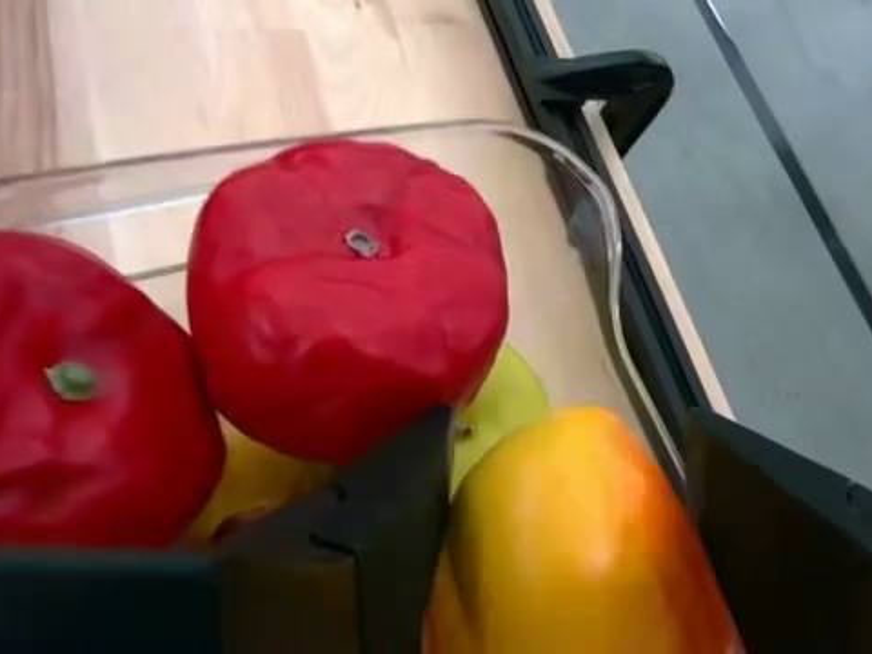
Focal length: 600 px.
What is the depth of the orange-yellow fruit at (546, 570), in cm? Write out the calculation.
Real span: about 3.7 cm
Edges: (468, 601), (688, 515)
Span in pixels = sqrt((688 - 468)^2 + (601 - 515)^2) = 236 px
Distance = focal length * real span / span in pixels = 600 * 3.7 / 236 = 9.4 cm
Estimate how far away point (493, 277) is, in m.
0.112
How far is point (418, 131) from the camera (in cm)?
26.9
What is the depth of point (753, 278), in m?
1.543
